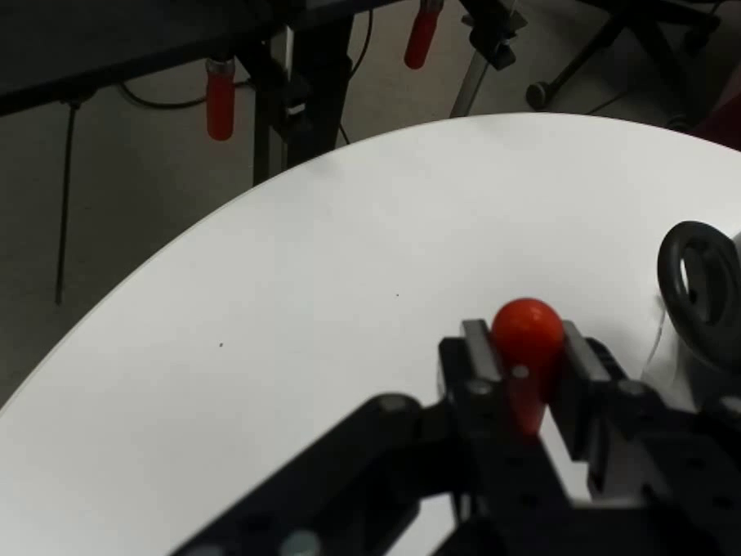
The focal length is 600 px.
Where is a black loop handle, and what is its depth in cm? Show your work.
Location: (724, 347)
Endpoints: (685, 222), (724, 369)
Size in pixels = √((724 - 685)² + (369 - 222)²) = 152 px
Actual size ≈ 7.9 cm
Distance from the camera = focal length · actual size / size in pixels = 600 · 7.9 / 152 = 31.2 cm
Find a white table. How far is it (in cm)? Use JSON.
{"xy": [250, 368], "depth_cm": 34.5}
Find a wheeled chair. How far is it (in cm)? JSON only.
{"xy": [657, 53], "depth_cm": 158.9}
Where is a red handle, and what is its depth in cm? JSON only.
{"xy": [528, 326], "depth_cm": 15.6}
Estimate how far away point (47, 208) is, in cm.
110.9
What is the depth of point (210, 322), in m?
0.35
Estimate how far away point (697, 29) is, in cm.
150.2
